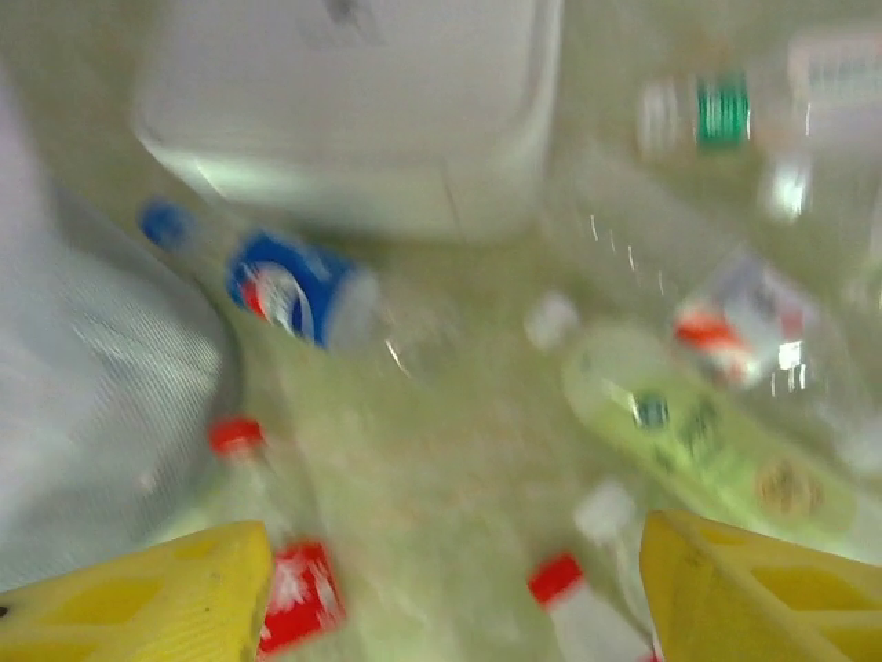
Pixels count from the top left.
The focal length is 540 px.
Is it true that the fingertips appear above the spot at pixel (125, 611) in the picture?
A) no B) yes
B
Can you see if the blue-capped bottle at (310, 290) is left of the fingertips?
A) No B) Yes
B
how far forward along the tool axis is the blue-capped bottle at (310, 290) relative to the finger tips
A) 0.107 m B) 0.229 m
B
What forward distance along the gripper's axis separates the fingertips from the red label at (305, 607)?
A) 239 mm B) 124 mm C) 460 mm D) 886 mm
B
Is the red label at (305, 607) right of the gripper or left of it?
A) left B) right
A
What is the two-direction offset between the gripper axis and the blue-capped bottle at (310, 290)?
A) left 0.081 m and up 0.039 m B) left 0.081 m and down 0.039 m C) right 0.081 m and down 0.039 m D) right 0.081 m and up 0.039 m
B
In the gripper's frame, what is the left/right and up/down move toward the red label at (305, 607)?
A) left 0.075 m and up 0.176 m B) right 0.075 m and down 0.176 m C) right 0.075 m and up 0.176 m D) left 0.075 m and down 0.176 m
D
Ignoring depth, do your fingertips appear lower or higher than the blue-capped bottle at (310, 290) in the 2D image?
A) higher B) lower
B
